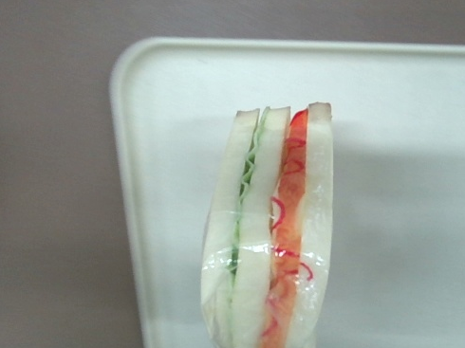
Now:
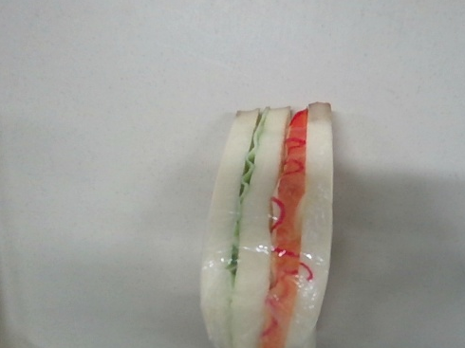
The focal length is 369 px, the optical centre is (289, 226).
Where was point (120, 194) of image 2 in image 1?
hidden
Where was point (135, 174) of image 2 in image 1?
hidden
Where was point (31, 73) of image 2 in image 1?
[190, 164]
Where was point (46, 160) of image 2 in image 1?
[198, 226]
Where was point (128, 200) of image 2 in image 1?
hidden
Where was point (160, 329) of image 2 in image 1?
hidden
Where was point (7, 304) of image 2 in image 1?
[160, 335]
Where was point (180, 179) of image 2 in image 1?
hidden
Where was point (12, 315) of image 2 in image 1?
[164, 343]
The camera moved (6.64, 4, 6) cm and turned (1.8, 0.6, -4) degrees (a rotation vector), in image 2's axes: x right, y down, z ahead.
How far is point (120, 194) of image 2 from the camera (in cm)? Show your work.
Same point in image 1: hidden, so can't triangulate
Estimated depth: about 20.8 cm
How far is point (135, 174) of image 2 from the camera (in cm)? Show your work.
Same point in image 1: hidden, so can't triangulate
Estimated depth: about 20.4 cm
